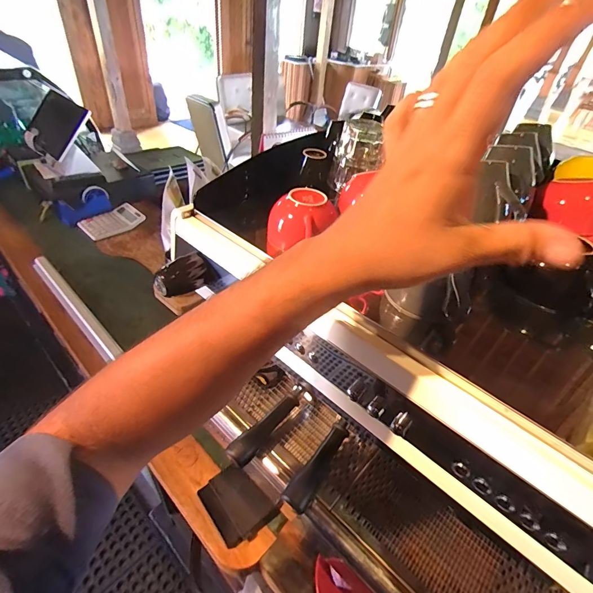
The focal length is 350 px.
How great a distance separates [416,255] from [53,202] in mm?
1390

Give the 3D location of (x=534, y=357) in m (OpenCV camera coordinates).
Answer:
(0.324, 0.083, 0.479)

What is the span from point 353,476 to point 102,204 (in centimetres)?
116.7

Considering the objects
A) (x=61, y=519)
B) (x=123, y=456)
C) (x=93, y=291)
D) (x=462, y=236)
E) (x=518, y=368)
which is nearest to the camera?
(x=462, y=236)

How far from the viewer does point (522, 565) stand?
0.453 metres

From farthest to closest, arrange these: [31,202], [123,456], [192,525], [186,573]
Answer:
[31,202], [186,573], [192,525], [123,456]

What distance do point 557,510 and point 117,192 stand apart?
58.77 inches

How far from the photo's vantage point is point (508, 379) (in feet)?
1.627

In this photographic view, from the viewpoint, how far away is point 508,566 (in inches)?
17.79

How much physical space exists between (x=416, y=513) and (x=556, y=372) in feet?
0.878

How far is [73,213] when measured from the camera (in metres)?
1.176

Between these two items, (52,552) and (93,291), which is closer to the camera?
(52,552)

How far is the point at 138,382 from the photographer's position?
242 mm

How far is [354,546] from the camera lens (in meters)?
0.453

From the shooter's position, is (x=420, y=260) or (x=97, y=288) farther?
(x=97, y=288)

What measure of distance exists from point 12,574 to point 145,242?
1.059 m

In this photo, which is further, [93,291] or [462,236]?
[93,291]

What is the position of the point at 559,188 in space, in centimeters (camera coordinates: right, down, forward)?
(32.1, -13.2, 43.0)

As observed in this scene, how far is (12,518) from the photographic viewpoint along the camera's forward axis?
0.202 m

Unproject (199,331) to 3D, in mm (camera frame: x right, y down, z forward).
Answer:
(-66, 24, 239)

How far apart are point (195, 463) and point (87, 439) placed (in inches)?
17.46

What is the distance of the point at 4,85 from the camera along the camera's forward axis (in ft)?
5.141

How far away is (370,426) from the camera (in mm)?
367
